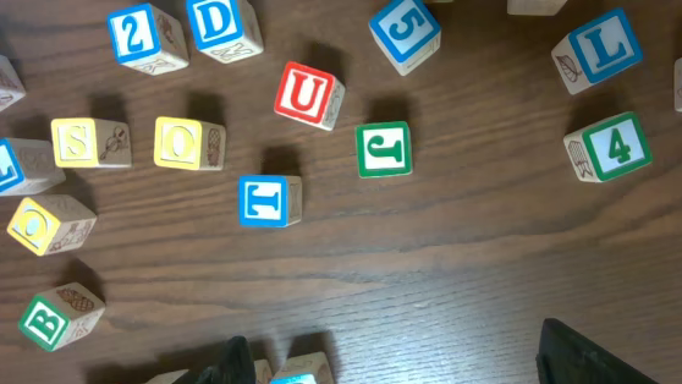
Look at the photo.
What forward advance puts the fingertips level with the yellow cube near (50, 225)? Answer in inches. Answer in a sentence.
The yellow cube near (50, 225) lies ahead of the gripper tips, along the gripper axis, by 6.2 in.
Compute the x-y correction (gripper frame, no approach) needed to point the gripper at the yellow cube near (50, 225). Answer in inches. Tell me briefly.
It's 8.6 in left and 1.5 in down.
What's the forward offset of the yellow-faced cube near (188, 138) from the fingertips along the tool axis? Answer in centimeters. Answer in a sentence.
The approach-axis offset between the TCP and the yellow-faced cube near (188, 138) is 16.4 cm.
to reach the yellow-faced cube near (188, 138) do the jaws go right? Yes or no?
no
